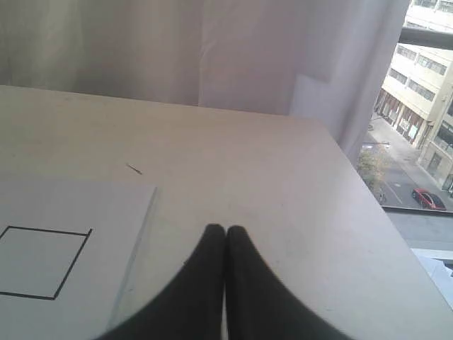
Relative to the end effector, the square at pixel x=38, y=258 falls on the left.
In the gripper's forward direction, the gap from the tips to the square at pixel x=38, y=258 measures 18 centimeters.
